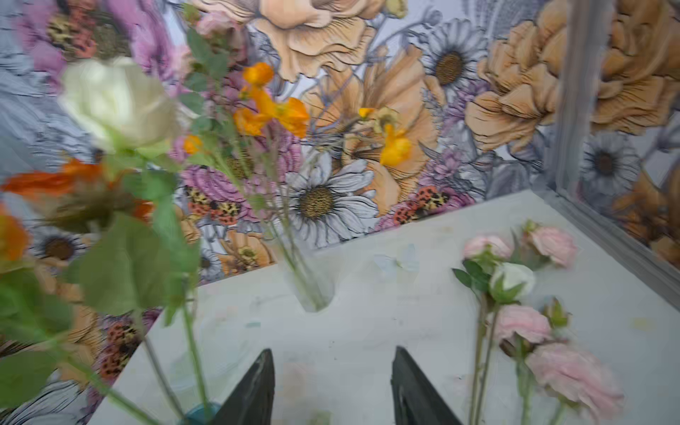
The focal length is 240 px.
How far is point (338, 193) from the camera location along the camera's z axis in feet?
2.052

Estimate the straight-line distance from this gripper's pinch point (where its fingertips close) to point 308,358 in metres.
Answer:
0.401

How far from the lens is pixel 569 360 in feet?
0.876

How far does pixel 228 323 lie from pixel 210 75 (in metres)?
0.505

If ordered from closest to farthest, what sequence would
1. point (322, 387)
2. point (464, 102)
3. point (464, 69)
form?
point (322, 387) < point (464, 69) < point (464, 102)

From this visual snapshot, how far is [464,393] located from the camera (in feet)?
1.069

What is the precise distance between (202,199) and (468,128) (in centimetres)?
68.7

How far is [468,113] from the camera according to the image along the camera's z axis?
505mm

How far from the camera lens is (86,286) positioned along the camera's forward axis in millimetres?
194

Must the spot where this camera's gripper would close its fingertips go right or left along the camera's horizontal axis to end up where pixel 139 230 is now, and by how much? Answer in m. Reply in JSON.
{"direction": "left", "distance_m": 0.173}

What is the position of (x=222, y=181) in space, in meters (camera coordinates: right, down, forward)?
(-0.291, -0.099, 0.623)

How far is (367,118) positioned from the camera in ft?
1.707

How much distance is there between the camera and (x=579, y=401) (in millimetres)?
249

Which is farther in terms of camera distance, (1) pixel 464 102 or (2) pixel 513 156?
(2) pixel 513 156

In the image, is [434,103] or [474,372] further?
[434,103]

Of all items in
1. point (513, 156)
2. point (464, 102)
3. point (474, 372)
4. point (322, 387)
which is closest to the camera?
point (474, 372)

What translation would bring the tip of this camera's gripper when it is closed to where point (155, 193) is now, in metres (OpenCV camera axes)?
(-0.134, -0.070, 0.083)

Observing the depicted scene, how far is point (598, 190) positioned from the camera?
48.2 cm

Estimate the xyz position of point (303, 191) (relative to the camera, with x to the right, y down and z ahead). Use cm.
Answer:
(-8.0, -7.4, 62.9)

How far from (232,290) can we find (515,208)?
29.22 inches

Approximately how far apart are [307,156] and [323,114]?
0.330 ft

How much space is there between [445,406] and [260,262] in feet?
2.506

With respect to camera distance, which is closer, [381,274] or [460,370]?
[460,370]

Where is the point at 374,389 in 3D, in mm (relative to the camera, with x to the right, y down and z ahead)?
(63, 242, 369)

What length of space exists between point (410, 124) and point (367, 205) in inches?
8.44

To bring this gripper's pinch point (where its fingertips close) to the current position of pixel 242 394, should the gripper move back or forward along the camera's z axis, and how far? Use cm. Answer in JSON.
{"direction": "back", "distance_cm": 2.5}

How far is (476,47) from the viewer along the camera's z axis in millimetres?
441
